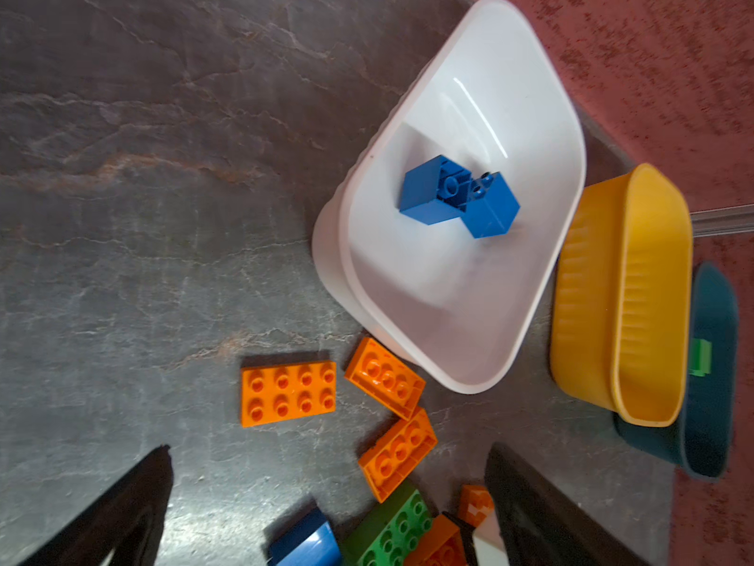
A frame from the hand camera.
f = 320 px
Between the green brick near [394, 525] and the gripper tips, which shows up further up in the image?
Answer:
The gripper tips are further up in the image.
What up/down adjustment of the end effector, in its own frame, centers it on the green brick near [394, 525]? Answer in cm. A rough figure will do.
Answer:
The gripper's vertical error to the green brick near [394, 525], expressed in its own frame, is 16 cm down.
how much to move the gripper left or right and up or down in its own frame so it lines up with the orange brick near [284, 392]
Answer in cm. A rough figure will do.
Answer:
To line the gripper up with the orange brick near [284, 392] in its own frame, it should move 3 cm to the left and 6 cm down.
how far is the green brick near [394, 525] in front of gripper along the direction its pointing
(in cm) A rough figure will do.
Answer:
Something like 7 cm.
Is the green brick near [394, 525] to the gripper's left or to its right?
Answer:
For the green brick near [394, 525], it's right.
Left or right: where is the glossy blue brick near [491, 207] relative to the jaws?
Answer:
Easy: right.
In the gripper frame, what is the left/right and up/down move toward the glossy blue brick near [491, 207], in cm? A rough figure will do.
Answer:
The gripper should go 14 cm to the right and 2 cm up.
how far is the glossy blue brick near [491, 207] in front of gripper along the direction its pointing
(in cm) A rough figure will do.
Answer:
Around 20 cm forward.
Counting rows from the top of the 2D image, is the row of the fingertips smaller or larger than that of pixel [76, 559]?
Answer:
The row number is smaller for the fingertips.
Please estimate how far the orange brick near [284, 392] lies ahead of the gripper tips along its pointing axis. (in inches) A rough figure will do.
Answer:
About 4 in.
